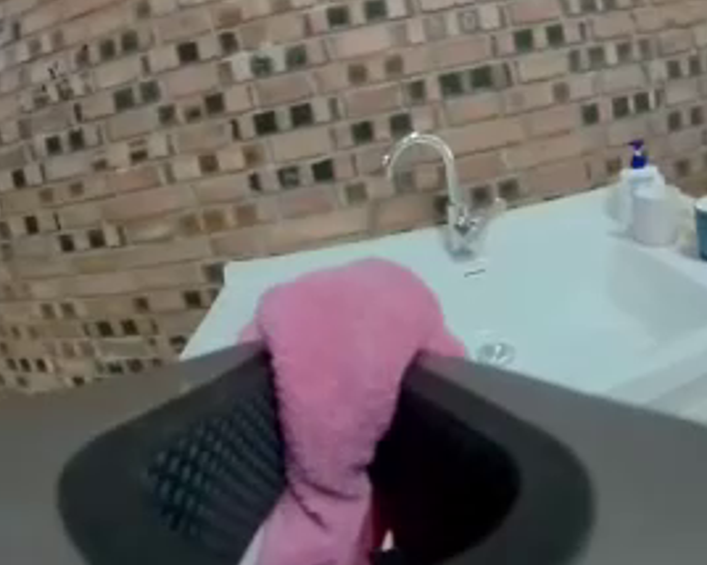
**Question:** The pink cloth located at [333, 378] is how far from the camera in m? Number only.
**Answer:** 0.096

**Question:** Work out which of the spot at [230, 62] and the spot at [660, 365] is closer to the camera.
**Answer:** spot at [660, 365]

**Question:** Find the depth of the spot at [328, 38]. (in m) Number only.
**Answer:** 0.672

**Question:** Please tell me the depth of the spot at [668, 326] as seen from the camera. (in m) Number only.
**Answer:** 0.553

**Question:** Compare the depth of the spot at [280, 352] and the spot at [130, 93]. Which is farther?
**Answer:** spot at [130, 93]

**Question:** distance camera the spot at [315, 67]
(in m) Number only.
**Answer:** 0.699

